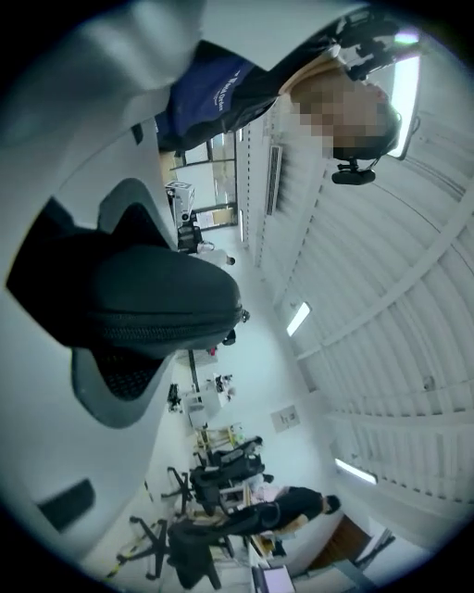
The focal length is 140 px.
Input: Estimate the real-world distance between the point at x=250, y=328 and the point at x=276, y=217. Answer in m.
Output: approximately 3.04 metres
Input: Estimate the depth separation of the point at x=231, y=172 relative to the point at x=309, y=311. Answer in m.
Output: approximately 1.89 metres
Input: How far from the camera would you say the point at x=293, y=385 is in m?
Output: approximately 2.98 metres
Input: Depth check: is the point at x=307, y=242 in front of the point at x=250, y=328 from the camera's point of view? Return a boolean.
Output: true
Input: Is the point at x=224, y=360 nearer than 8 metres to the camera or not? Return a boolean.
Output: true
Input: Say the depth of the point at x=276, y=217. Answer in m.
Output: approximately 3.13 metres
